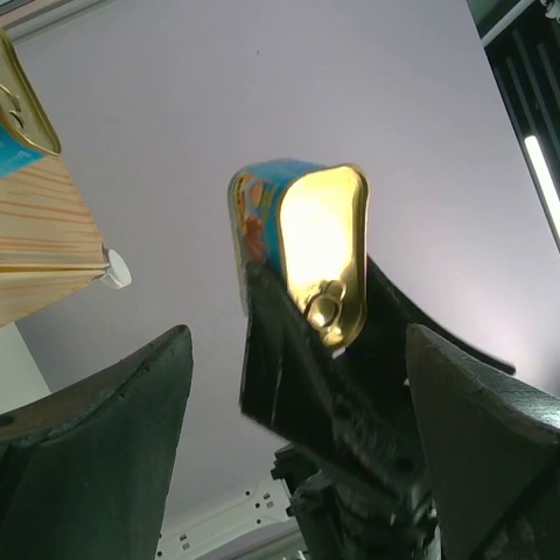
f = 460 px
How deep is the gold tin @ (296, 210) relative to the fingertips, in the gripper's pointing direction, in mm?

about 72 millimetres

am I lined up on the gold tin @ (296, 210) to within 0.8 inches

yes

